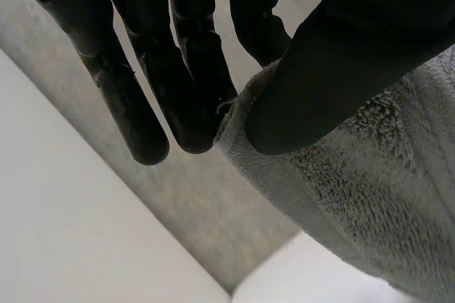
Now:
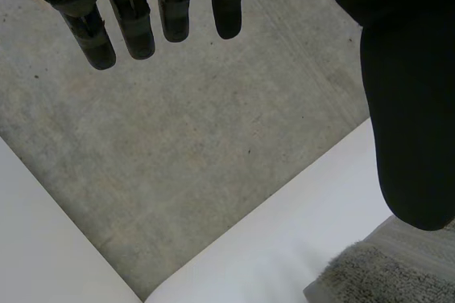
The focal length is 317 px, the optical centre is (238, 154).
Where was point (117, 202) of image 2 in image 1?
[201, 208]
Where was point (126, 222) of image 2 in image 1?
[210, 226]
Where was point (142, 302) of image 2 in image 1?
[230, 296]
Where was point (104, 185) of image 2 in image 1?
[189, 194]
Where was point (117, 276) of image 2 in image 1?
[206, 274]
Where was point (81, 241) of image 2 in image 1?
[175, 245]
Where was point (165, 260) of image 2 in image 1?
[246, 259]
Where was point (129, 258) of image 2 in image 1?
[214, 257]
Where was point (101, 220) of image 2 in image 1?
[188, 225]
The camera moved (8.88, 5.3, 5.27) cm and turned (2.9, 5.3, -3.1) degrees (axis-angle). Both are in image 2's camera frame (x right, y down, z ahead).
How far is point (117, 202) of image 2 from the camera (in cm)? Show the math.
Match in image 1: (201, 208)
Lens distortion: small
With the camera's turn undone = (201, 208) rotated by (-2.9, -5.3, 3.1) degrees = (167, 223)
Disparity in x = 167 − 117 = 50 px
Pixels from centre = 167 − 238 = -71 px
Depth = (focal length × move right − pixels from centre × move ahead) ÷ disparity = (317 × 8.88 − (-71) × 5.27) ÷ 50 = (2814.96 − (-374.17)) ÷ 50 = 3189.13 ÷ 50 = 63.8 cm
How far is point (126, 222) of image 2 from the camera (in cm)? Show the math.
Match in image 1: (210, 226)
Lens distortion: small
With the camera's turn undone = (210, 226) rotated by (-2.9, -5.3, 3.1) degrees = (175, 242)
Disparity in x = 175 − 126 = 49 px
Pixels from centre = 175 − 238 = -63 px
Depth = (focal length × move right − pixels from centre × move ahead) ÷ disparity = (317 × 8.88 − (-63) × 5.27) ÷ 49 = (2814.96 − (-332.01)) ÷ 49 = 3146.97 ÷ 49 = 64.2 cm
